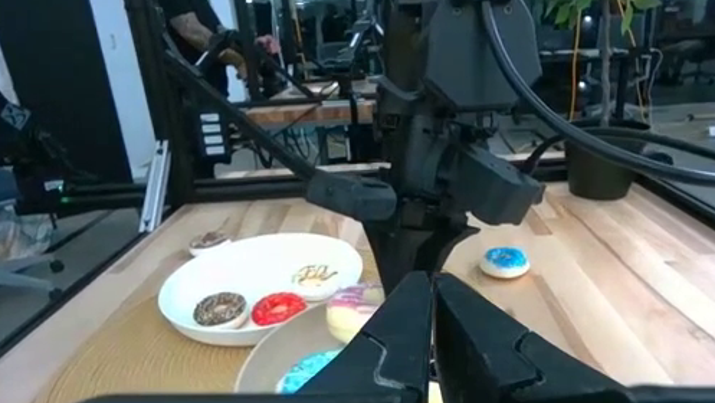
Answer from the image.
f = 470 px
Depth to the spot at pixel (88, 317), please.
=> 466 millimeters
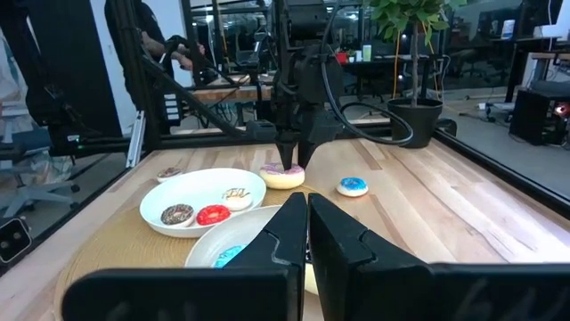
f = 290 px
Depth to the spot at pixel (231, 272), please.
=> 34 millimeters
